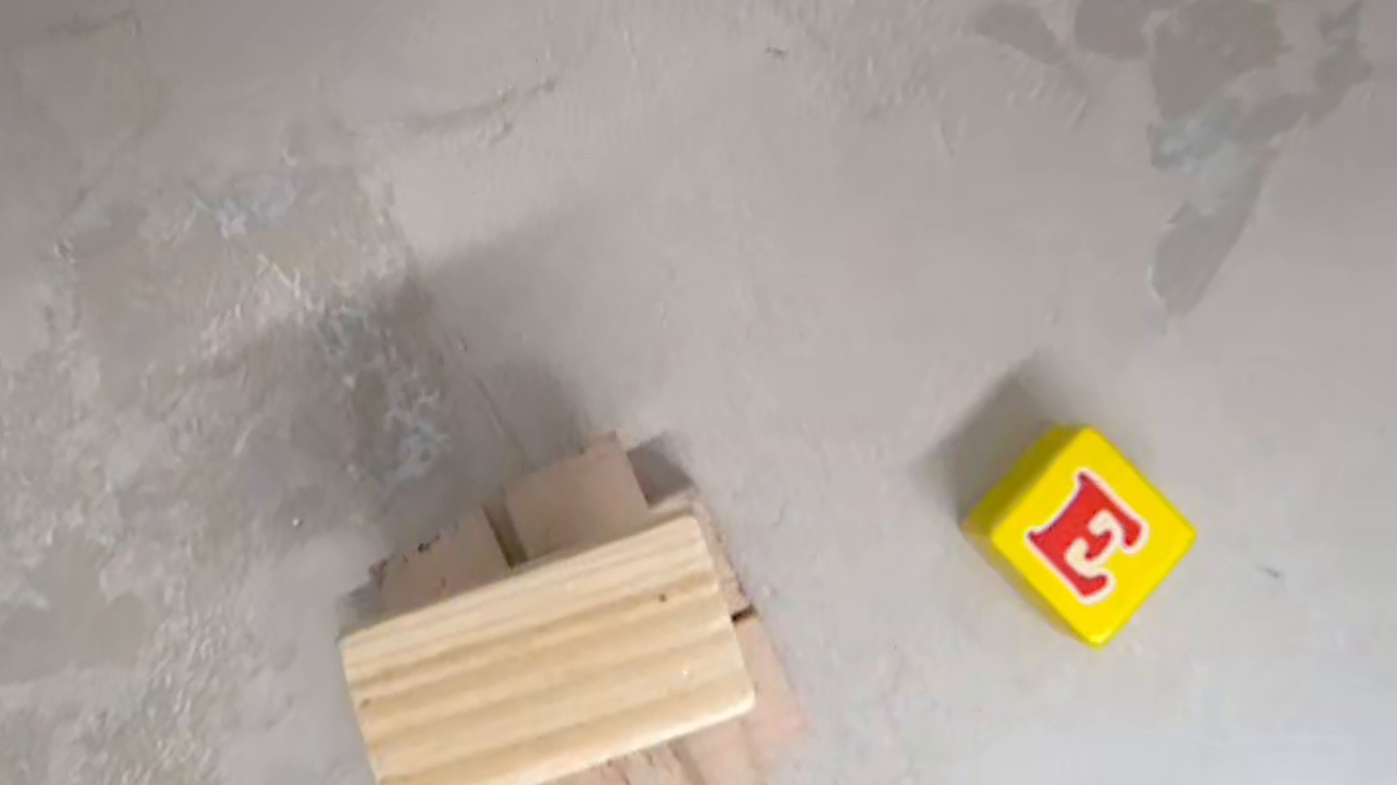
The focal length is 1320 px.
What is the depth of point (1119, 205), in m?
0.276
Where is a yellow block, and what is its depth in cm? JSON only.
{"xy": [1084, 528], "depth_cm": 25.0}
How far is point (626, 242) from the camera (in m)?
0.282
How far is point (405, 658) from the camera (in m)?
0.203
